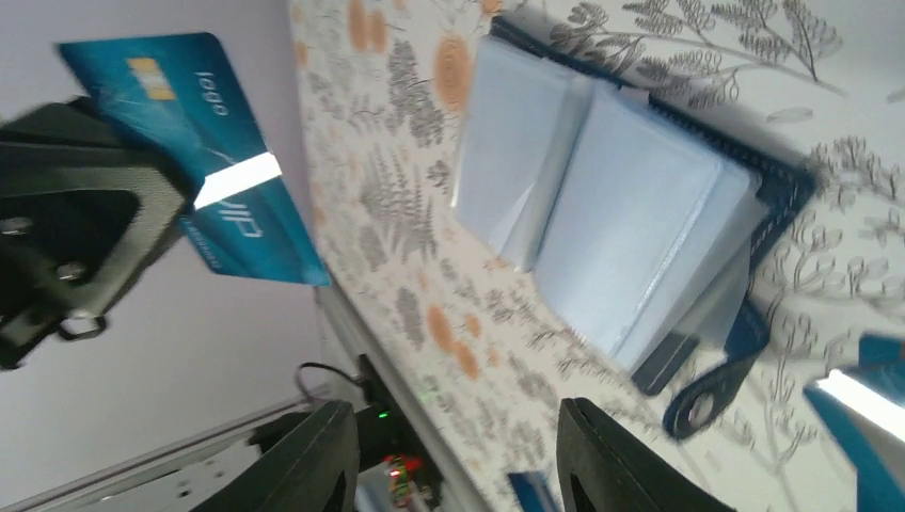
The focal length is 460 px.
Question: I need the approach-axis distance from the fingertips to the blue credit card located at (158, 80).
Answer: 53mm.

Question: Before approaching the blue credit card located at (158, 80), how far must I move horizontally and vertically to be lined up?
Answer: Left 81mm, up 63mm.

